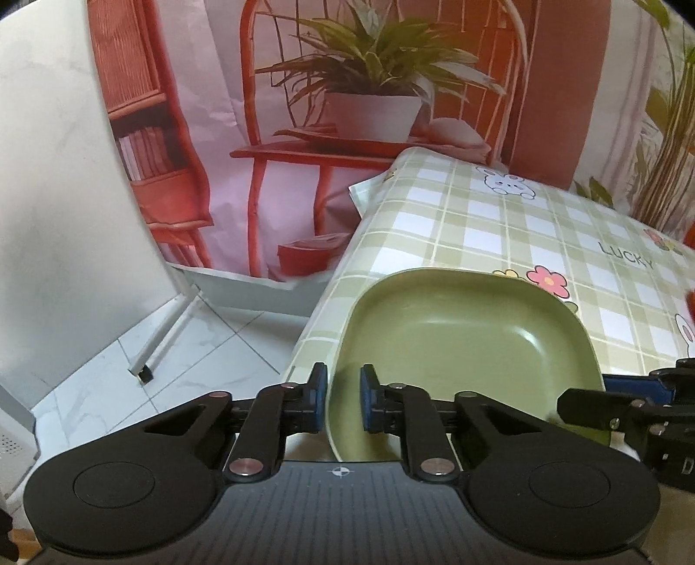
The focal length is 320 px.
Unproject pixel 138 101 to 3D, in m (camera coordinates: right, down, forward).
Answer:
(-0.342, -0.311, 0.398)

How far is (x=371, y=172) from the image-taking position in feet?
1.529

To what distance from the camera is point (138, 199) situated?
567 millimetres

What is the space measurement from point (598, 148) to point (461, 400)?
45.7cm

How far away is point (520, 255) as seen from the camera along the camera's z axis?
0.858 ft

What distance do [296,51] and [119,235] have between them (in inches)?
22.75

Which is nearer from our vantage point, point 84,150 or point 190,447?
point 190,447

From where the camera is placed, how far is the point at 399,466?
0.196 ft

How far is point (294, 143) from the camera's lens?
449mm

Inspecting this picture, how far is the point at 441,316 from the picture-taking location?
202 millimetres

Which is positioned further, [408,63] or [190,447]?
[408,63]

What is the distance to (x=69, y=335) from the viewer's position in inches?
24.17

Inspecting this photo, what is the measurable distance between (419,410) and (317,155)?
0.446 metres

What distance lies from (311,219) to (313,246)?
1.81 inches

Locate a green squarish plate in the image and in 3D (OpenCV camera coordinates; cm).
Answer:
(469,343), at (7.8, 3.4, 19.0)

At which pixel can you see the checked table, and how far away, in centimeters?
(500, 217), 30.3 centimeters

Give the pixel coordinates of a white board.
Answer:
(65, 196)

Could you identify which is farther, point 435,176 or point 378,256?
point 435,176

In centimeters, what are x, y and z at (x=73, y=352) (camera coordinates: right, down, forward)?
(-72.2, 17.1, 63.7)

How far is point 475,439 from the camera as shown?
0.071m
